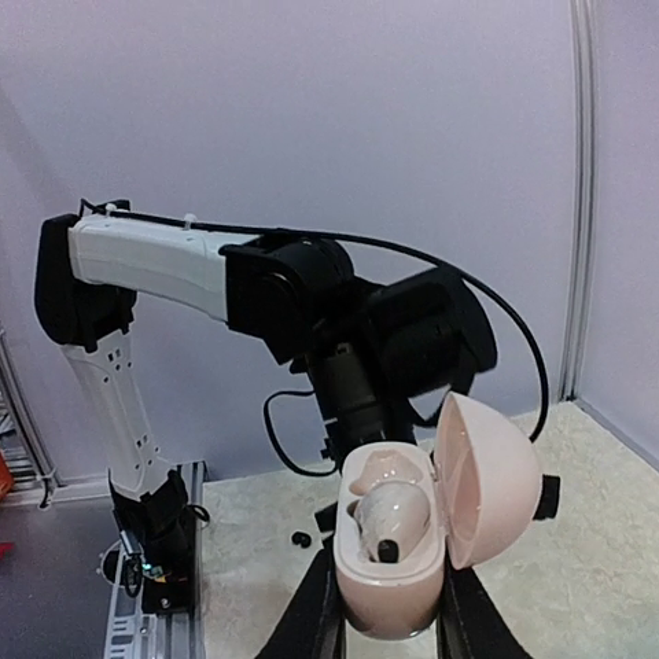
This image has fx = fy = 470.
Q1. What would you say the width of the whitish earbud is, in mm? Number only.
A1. 13

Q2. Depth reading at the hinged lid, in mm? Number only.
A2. 77

